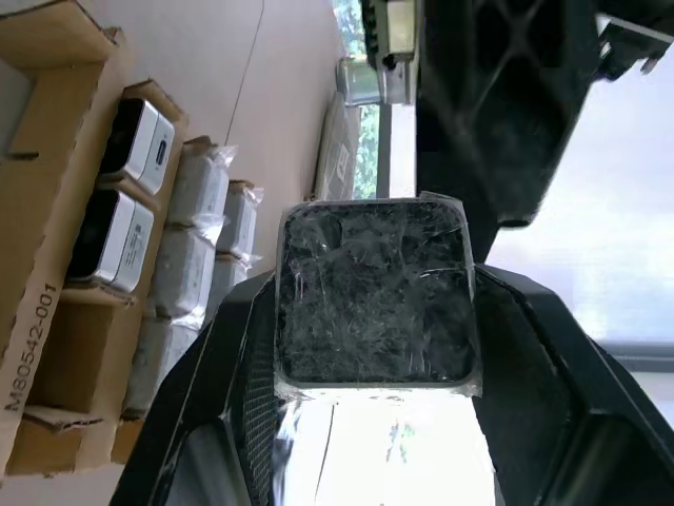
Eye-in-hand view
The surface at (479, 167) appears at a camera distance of 8.1cm.
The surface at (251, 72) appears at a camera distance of 38.5cm.
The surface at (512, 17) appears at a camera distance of 7.5cm.
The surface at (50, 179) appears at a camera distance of 16.3cm.
